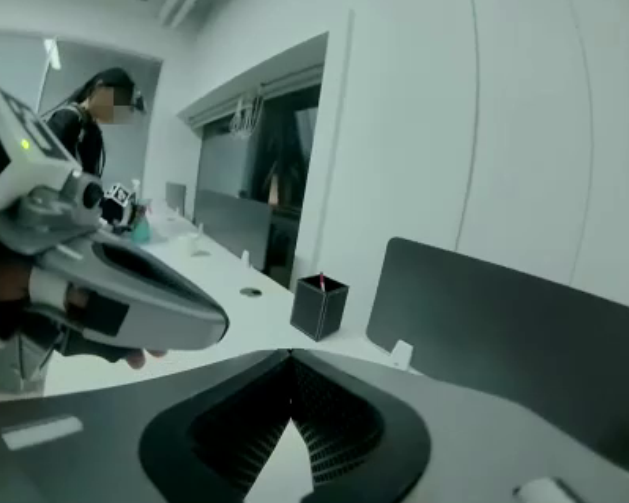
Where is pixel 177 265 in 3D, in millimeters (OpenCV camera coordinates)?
(-461, 55, 731)

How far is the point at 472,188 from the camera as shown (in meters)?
0.547

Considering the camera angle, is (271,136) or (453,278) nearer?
(453,278)

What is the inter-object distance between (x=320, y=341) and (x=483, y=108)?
704 millimetres

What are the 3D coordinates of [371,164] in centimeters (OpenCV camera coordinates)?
(18.6, -27.5, 72.9)

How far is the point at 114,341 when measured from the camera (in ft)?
0.291

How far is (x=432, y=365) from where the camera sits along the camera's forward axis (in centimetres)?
40.5

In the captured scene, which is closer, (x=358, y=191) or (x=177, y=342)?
(x=177, y=342)

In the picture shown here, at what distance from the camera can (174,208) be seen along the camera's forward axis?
5.359 feet

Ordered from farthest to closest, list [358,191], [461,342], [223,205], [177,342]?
[223,205], [358,191], [461,342], [177,342]

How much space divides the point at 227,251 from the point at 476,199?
906mm

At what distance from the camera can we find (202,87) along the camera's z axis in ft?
5.310

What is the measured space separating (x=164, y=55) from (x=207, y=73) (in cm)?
81.8

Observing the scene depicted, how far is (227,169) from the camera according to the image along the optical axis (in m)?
1.794

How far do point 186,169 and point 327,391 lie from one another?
2720 mm

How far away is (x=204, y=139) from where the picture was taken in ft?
7.057

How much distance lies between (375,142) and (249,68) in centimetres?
99.6

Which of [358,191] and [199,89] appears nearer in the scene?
[358,191]

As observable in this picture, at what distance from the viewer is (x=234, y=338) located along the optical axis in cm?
44.8

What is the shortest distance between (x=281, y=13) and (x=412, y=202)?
128.0cm

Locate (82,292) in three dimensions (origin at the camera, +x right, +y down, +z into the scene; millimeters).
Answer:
(-101, 21, 78)

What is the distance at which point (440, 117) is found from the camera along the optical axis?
0.572 m

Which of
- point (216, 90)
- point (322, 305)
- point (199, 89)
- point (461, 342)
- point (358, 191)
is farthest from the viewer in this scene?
point (199, 89)
